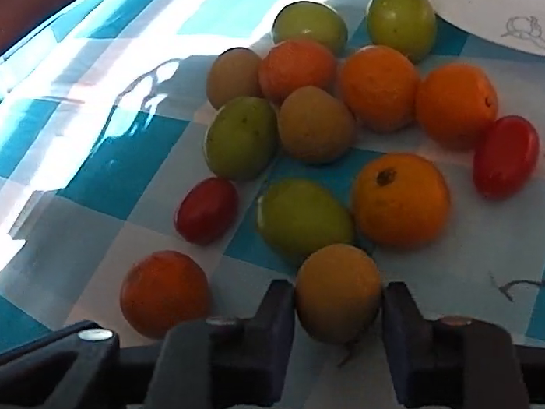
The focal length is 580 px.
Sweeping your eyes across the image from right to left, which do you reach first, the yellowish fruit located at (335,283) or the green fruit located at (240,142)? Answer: The yellowish fruit.
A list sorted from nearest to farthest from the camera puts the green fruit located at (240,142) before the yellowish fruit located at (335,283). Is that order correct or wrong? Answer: Wrong.
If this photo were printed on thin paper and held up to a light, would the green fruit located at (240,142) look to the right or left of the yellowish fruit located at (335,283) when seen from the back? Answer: Right.
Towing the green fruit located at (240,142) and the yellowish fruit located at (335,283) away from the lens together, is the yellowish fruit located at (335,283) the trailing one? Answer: Yes.
